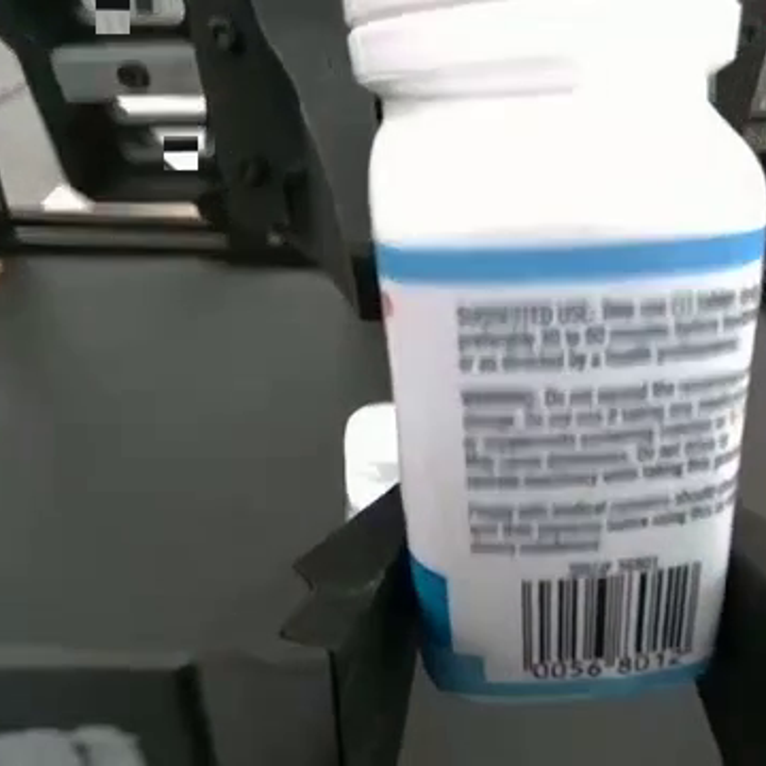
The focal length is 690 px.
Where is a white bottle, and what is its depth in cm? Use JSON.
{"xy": [571, 190], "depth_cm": 6.7}
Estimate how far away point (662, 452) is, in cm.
7.4
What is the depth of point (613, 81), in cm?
6.8
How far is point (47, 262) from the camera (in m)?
0.592
